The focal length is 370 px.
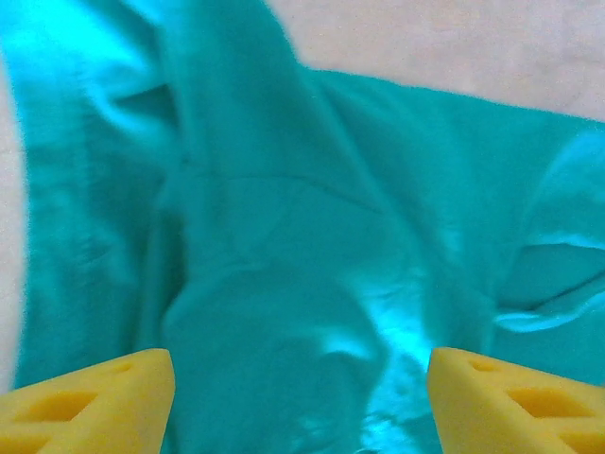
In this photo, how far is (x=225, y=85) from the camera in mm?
151

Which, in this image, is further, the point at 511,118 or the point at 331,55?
the point at 511,118

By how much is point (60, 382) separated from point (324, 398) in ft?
0.415

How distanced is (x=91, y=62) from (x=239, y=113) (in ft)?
0.181

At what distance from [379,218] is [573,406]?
0.386 ft

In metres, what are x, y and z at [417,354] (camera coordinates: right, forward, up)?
(0.062, 0.192, -0.065)

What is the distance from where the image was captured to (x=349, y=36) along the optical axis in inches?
7.07

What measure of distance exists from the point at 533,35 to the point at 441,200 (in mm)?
154

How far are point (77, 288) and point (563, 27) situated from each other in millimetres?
346

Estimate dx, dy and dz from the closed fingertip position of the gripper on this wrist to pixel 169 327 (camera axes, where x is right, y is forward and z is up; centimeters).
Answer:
(-5.0, 4.9, -0.3)

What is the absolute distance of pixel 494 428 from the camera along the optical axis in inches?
2.53

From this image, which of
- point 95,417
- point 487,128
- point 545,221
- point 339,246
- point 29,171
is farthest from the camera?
point 545,221

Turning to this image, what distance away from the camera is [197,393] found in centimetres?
14.7

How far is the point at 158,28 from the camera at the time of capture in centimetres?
13.7

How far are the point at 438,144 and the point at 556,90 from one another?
14.3 cm

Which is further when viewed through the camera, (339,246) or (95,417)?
(339,246)

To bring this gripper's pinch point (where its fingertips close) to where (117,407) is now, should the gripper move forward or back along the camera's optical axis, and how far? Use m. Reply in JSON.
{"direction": "back", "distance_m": 0.026}

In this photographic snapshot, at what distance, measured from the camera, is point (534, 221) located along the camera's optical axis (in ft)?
0.822

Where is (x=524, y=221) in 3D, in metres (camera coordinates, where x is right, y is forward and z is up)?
(0.151, 0.244, 0.004)

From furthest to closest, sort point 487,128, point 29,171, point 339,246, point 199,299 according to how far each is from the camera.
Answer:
1. point 487,128
2. point 339,246
3. point 199,299
4. point 29,171

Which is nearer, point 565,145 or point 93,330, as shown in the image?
point 93,330

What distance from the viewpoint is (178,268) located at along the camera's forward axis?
0.470 ft

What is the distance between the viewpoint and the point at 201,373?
0.148 metres

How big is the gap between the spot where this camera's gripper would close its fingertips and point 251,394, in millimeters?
77

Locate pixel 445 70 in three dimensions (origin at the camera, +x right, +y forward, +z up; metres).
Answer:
(0.085, 0.212, 0.091)

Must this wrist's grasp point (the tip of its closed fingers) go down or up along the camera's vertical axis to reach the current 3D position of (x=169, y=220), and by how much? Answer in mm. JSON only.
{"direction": "up", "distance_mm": 38}

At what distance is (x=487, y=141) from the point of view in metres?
0.227
